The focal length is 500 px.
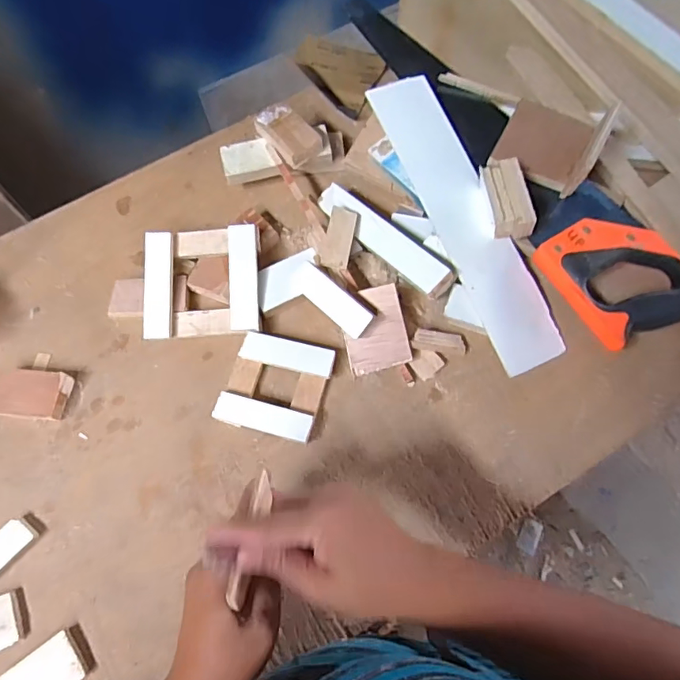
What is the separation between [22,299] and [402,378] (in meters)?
0.400

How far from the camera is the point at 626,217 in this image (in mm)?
507

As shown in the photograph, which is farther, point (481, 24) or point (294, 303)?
point (481, 24)

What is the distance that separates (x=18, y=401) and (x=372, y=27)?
559 millimetres

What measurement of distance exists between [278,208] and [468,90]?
25.1 cm

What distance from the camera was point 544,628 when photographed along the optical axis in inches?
12.37

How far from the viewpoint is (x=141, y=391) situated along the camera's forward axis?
1.594 feet

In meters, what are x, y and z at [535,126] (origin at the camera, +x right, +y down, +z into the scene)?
(0.200, -0.218, 0.511)

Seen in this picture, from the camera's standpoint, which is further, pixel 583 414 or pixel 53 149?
pixel 53 149

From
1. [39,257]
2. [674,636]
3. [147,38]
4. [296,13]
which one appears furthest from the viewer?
[296,13]

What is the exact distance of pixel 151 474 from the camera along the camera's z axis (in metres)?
0.457

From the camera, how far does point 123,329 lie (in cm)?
50.7

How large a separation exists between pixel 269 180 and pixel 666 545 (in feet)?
3.894

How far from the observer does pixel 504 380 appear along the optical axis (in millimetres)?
484

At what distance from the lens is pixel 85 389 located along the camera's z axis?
48.8cm

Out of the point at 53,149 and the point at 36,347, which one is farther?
the point at 53,149

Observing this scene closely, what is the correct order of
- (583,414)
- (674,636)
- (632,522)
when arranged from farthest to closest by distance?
1. (632,522)
2. (583,414)
3. (674,636)

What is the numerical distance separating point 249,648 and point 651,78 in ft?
2.219

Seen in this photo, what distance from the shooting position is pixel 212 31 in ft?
2.724

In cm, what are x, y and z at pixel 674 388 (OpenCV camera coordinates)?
(32.2, 4.7, 48.2)

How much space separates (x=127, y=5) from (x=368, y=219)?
55.0 cm

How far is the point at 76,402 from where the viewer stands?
19.04 inches

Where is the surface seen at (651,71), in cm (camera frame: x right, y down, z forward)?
(34.4, -29.7, 55.4)
